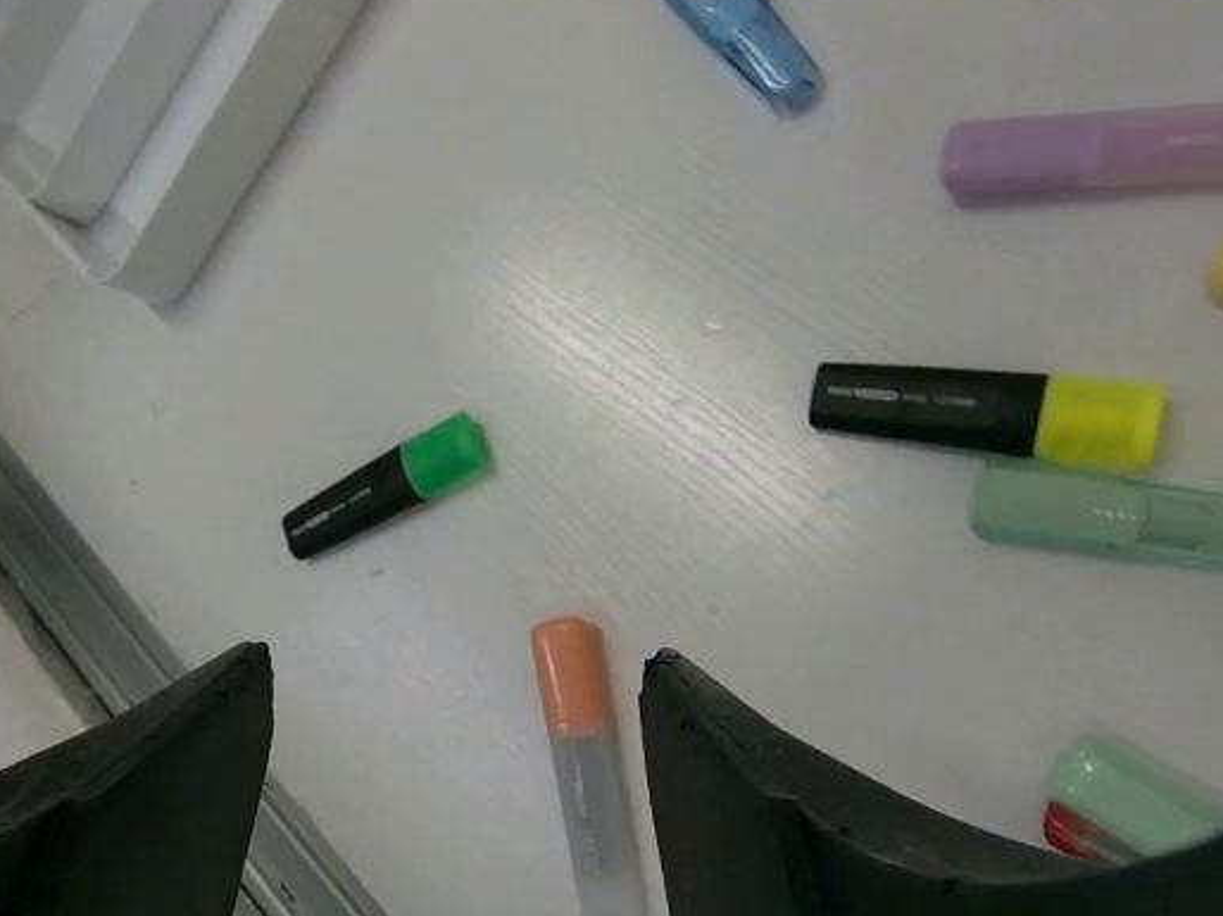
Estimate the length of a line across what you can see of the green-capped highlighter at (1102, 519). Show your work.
True size: about 2.4 cm
Endpoints: (1098, 553), (1108, 477)
Apparent size = sqrt((1108 - 1098)^2 + (553 - 477)^2) = 77 px
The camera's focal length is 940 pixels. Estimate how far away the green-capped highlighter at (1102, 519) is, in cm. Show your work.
Distance from the camera = focal length * true size / apparent size = 940 * 2.4 / 77 = 29.3 cm
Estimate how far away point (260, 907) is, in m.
0.438
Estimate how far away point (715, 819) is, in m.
0.101
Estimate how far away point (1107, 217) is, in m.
0.305
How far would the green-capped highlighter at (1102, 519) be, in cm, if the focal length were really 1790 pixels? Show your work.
Distance from the camera = focal length * true size / apparent size = 1790 * 2.4 / 77 = 55.8 cm
